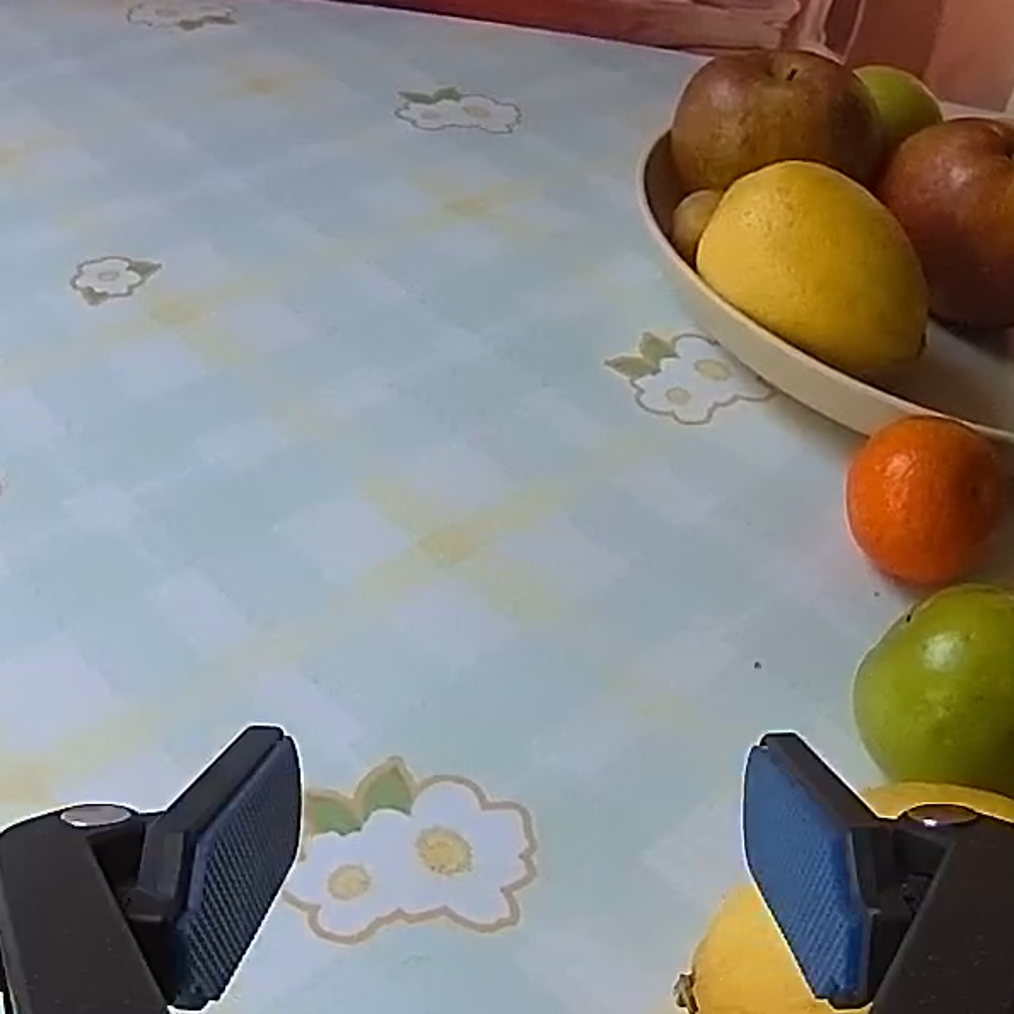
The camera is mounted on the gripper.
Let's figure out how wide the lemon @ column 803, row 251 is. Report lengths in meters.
0.062 meters.
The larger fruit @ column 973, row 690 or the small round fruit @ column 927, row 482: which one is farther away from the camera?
The small round fruit.
